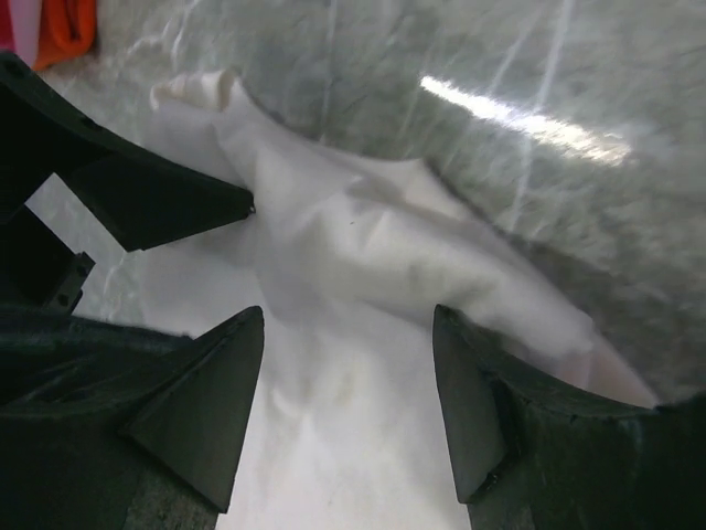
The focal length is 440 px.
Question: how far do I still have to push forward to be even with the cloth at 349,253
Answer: 26 millimetres

